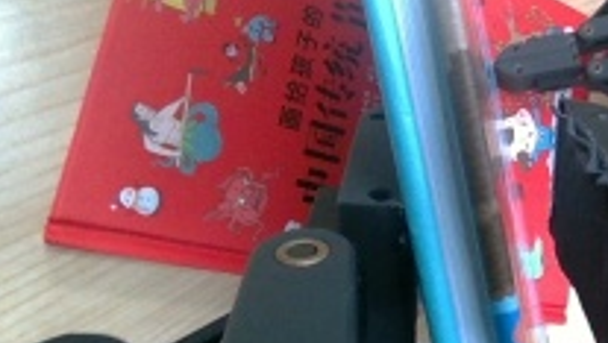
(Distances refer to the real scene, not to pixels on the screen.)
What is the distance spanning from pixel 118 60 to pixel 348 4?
0.322ft

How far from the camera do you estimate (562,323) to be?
330 mm

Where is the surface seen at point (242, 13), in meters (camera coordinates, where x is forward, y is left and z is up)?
(0.258, 0.023, 0.063)

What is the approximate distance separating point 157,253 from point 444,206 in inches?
7.19

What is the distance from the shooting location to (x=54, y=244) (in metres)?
0.24

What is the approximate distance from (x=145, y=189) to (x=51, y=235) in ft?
0.11

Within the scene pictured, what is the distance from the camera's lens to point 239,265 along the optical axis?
25.2 centimetres

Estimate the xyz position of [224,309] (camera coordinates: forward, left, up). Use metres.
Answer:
(0.259, 0.029, -0.053)

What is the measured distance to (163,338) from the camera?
9.81 inches

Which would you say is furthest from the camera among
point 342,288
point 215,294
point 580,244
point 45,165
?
point 215,294

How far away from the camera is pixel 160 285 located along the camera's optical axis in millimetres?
250

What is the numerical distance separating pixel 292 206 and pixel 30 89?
101 mm

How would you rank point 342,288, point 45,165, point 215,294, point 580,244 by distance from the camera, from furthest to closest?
1. point 215,294
2. point 45,165
3. point 580,244
4. point 342,288

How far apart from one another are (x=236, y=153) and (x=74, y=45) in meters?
0.07

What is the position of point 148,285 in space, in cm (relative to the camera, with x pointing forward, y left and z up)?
(24.9, 5.5, -4.2)

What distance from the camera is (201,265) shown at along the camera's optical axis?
0.809 feet

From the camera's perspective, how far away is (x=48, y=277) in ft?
0.78

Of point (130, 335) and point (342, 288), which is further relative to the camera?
point (130, 335)

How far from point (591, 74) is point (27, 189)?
241 millimetres

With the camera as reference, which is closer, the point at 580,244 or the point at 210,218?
the point at 580,244

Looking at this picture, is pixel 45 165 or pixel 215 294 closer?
pixel 45 165

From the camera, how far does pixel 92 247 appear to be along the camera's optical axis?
0.762 feet

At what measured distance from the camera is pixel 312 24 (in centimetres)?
27.0
